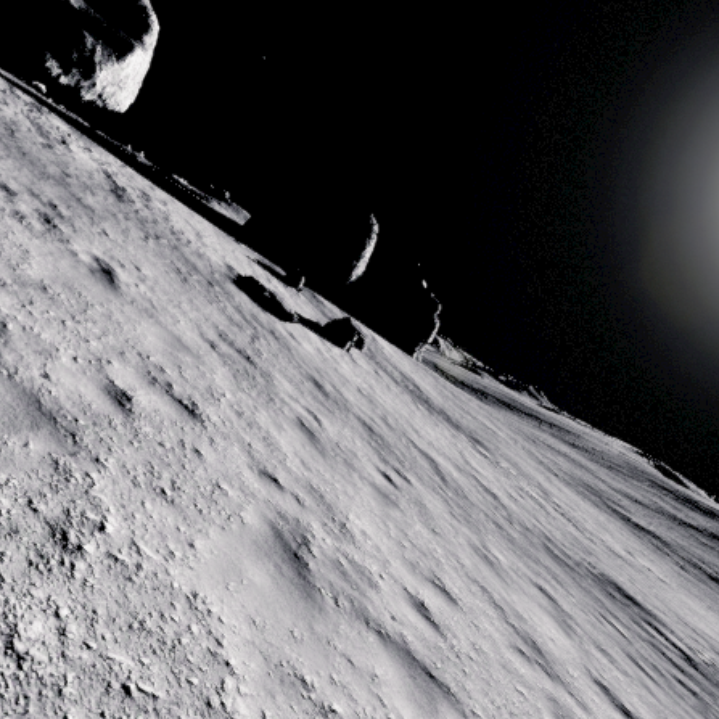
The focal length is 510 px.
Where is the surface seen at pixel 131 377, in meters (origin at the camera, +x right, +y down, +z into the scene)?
(-2.67, 0.24, 5.97)

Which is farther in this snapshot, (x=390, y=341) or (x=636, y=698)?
(x=390, y=341)

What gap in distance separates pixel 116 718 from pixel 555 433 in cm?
8175

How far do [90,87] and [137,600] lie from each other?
17.2 ft

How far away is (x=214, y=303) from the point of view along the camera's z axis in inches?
496

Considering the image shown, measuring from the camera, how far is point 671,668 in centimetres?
1156

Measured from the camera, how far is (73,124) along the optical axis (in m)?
22.5

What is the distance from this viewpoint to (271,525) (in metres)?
5.23

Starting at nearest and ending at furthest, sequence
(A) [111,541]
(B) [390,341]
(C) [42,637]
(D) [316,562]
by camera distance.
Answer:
(C) [42,637]
(A) [111,541]
(D) [316,562]
(B) [390,341]

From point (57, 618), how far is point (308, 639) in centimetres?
200

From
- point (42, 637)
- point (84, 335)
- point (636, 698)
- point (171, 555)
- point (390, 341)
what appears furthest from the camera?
point (390, 341)

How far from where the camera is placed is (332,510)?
6.65m

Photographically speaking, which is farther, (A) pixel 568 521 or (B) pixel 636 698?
(A) pixel 568 521

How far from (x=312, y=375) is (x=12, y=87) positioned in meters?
16.1

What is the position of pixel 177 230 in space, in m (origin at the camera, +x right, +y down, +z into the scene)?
(-6.26, -4.31, 18.10)

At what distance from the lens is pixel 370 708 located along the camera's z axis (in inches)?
148

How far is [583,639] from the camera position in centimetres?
925

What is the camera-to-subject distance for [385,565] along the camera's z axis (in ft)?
20.5

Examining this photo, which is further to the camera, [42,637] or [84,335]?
[84,335]

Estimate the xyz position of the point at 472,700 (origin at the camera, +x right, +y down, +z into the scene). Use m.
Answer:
(1.12, 3.40, 4.83)

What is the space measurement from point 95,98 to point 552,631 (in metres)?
10.1

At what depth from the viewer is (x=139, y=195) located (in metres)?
18.9

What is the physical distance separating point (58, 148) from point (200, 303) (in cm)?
819
